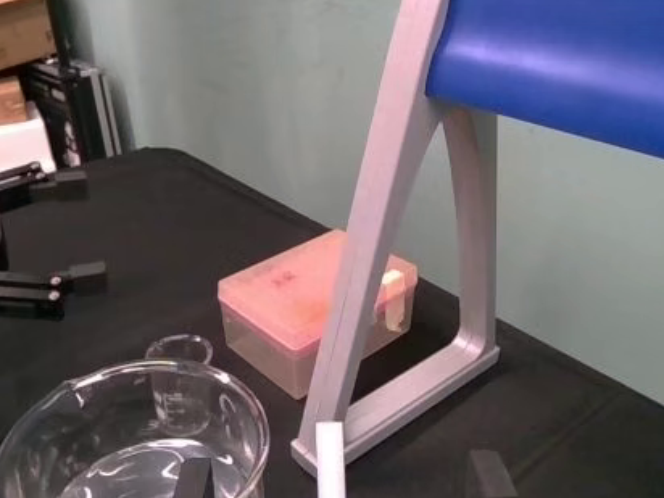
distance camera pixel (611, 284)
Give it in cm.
It's roughly 70.6 cm from the lens.

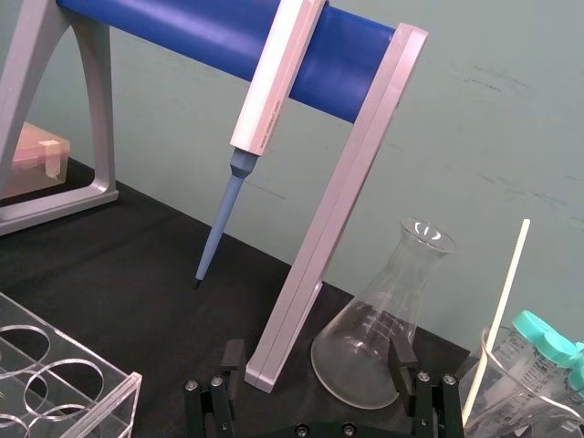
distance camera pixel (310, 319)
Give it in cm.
It's roughly 36.7 cm from the lens.

